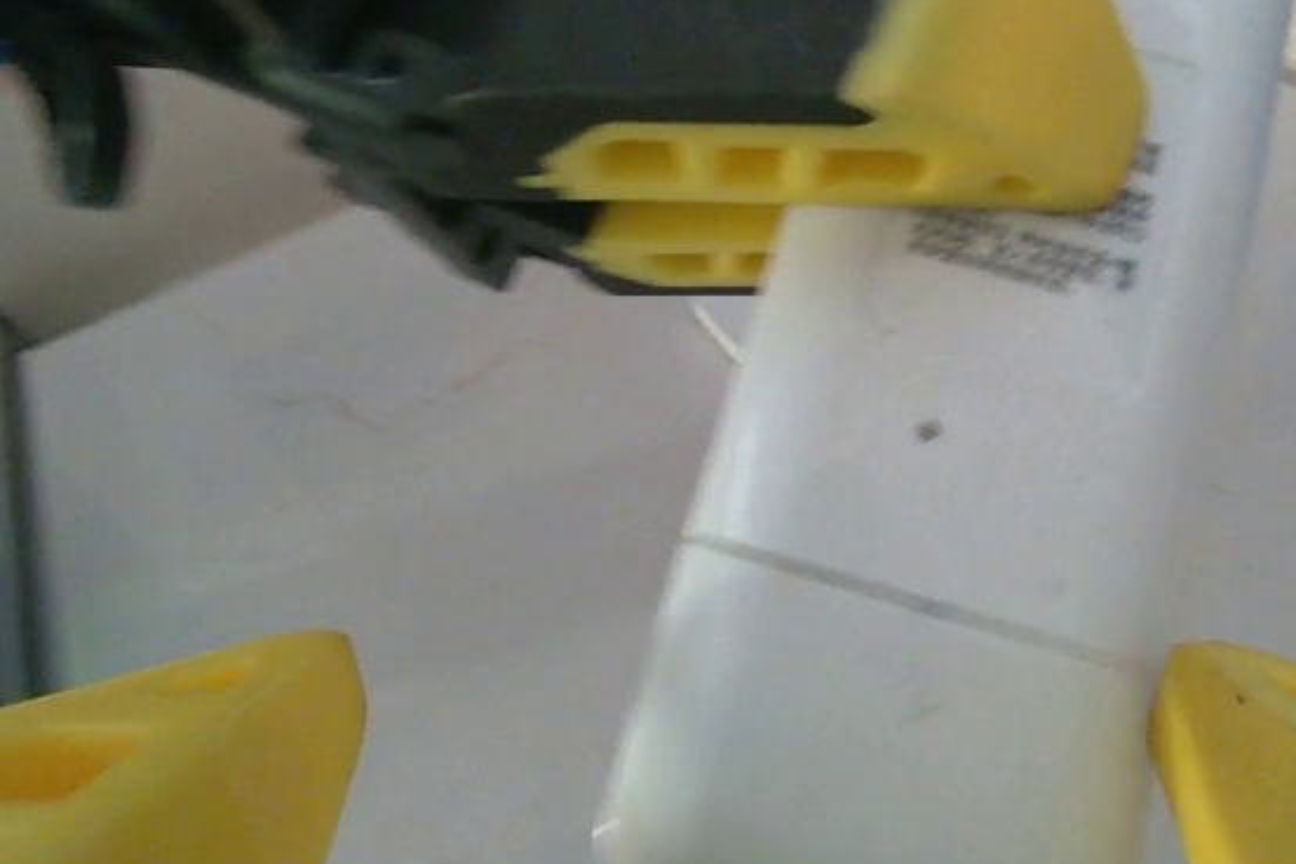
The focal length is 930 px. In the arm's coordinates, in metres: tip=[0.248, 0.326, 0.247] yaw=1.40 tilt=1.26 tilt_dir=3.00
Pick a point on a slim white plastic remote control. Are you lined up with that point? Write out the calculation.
Slim white plastic remote control: at (987, 496)
Spot straight below the gripper: (760, 682)
Offset right in the picture ≈ 0.024 m
Offset up in the picture ≈ 0.012 m
Picture right, in the arm's axes = (cos(yaw), sin(yaw)) = (cos(1.40), sin(1.40)) = (0.170, 0.985)
Picture up, in the arm's axes = (-sin(yaw), cos(yaw)) = (-0.985, 0.170)
Move = offset right * picture right + offset up * picture up = 0.024 * (0.170, 0.985) + 0.012 * (-0.985, 0.170) = (-0.008, 0.026) m
New position = tip + move = (0.248, 0.326) + (-0.008, 0.026) = (0.240, 0.352) m
Length of the move = sqrt((-0.008)^2 + 0.026^2) = 0.027 m
Lined up (within 0.02 m)? 0.027 >= 0.02, so no
